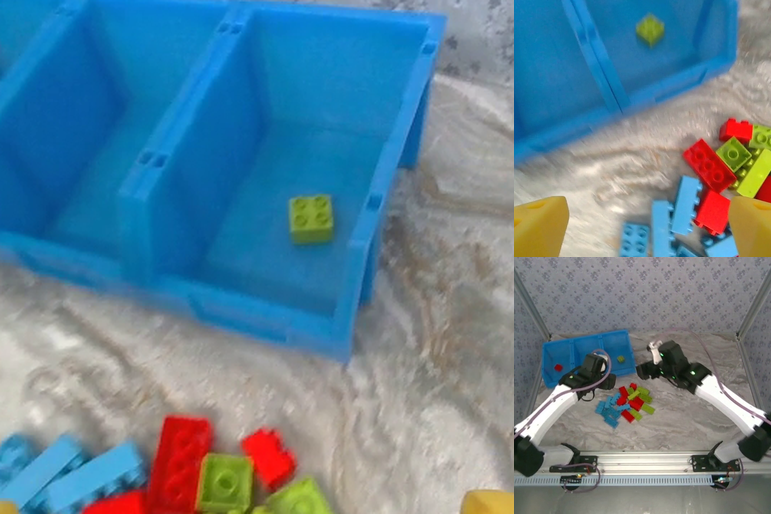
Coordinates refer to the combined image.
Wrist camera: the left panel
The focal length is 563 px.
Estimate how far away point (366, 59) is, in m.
0.427
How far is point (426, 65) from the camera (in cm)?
36.9
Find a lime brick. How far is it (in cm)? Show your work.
Location: (312, 217)
Edge pixels: (309, 196), (313, 244)
Size in pixels = √((313 - 309)² + (244 - 196)²) = 48 px
True size ≈ 3.9 cm
Distance = focal length · true size / size in pixels = 563 · 3.9 / 48 = 45.7 cm
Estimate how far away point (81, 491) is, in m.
0.354
